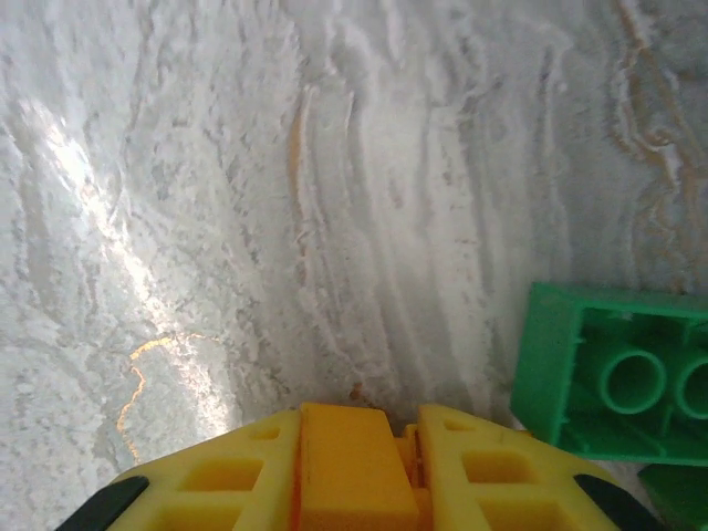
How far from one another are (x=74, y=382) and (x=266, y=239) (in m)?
0.055

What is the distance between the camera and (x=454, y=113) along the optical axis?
0.095m

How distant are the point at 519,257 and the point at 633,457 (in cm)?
4.6

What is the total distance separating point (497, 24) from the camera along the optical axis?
92mm

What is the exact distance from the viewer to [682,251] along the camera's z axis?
0.103 m

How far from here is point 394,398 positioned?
0.104 metres

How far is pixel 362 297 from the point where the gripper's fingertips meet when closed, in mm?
29

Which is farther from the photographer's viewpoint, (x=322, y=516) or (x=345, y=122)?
(x=345, y=122)

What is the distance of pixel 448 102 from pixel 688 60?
2.19 inches

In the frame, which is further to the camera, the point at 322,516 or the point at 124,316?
the point at 124,316

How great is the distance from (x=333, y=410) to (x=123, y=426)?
0.051 meters

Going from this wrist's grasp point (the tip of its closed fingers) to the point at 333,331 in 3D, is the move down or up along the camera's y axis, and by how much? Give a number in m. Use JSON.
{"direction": "up", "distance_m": 0.020}

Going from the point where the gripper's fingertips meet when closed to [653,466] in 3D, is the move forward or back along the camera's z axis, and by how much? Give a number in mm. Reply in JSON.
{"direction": "forward", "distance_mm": 18}

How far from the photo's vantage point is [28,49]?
87mm

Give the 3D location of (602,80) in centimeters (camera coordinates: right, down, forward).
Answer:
(5.5, -4.2, 9.6)

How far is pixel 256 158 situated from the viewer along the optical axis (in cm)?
9.3

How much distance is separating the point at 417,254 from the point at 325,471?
0.050 meters

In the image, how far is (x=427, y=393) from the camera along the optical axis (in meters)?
0.105

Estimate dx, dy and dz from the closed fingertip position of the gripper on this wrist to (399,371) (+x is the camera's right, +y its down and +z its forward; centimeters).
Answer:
(1.0, -1.0, 1.0)

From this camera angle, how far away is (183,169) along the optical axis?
0.304ft

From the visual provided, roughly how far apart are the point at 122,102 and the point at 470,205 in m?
0.078

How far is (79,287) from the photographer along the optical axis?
9.5cm

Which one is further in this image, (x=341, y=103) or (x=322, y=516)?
(x=341, y=103)

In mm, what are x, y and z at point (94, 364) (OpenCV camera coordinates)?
(-60, 23, 98)

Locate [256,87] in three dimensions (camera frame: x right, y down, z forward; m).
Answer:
(-0.021, -0.038, 0.091)
